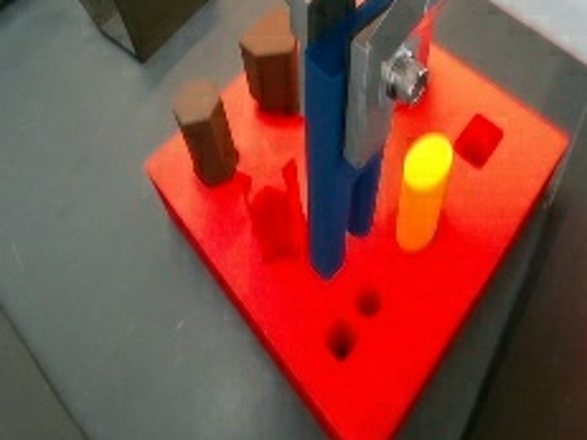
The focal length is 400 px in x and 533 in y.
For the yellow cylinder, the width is 25 millimeters.
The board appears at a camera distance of 226 millimeters.
